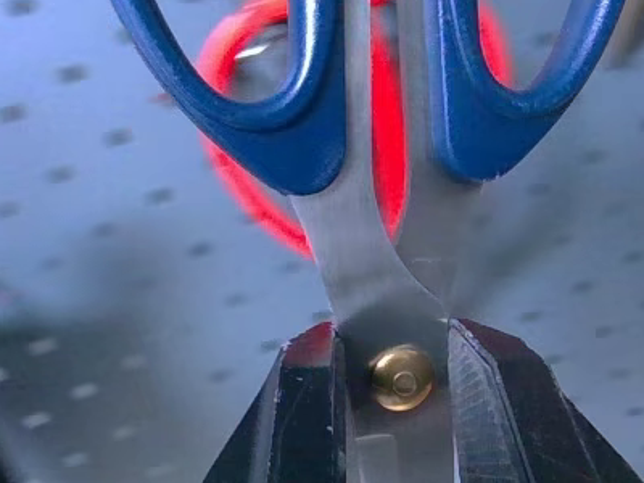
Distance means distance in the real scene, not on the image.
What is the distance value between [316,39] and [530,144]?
1.30 inches

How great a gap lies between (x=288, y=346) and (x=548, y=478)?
0.132 ft

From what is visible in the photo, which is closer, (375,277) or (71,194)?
(375,277)

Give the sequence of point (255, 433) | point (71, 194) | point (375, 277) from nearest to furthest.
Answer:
point (255, 433) < point (375, 277) < point (71, 194)

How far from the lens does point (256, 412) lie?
7.5 centimetres

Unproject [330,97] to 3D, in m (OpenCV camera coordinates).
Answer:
(0.001, -0.018, 0.083)

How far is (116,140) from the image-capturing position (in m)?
0.232

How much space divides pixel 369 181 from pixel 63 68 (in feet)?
0.571

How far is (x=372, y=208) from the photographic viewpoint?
91 mm

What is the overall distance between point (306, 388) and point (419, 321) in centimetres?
2.7

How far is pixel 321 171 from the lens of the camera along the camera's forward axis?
0.086 metres

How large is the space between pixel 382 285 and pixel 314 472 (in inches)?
1.44

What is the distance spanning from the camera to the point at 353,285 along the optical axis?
9.5 centimetres

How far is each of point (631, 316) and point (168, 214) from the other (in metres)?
0.206

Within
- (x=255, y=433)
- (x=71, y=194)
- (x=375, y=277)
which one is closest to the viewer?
(x=255, y=433)

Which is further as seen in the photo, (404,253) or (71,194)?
(71,194)

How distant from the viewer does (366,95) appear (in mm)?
87

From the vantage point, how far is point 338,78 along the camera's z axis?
83 mm

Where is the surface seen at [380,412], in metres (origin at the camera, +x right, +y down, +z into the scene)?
(0.009, 0.027, 0.100)

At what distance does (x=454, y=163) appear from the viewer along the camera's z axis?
8.9 cm

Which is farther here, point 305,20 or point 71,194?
point 71,194

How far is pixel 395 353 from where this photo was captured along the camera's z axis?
0.318ft

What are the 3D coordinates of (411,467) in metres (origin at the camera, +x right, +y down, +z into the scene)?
(0.015, 0.037, 0.101)
